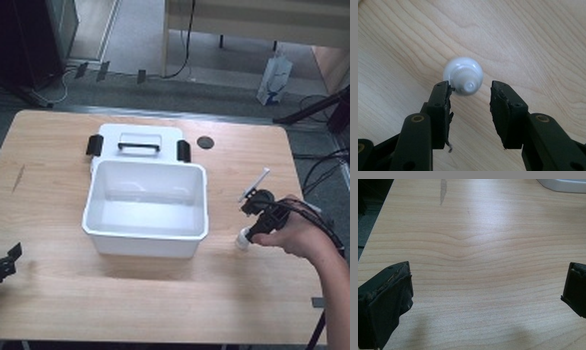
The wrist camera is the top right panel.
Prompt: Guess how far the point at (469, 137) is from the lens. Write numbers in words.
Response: eighteen centimetres

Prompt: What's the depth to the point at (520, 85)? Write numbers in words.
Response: eighteen centimetres

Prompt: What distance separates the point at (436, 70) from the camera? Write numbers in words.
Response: sixteen centimetres

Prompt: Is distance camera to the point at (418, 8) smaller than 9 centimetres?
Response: nope

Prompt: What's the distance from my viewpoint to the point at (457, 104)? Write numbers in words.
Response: seventeen centimetres

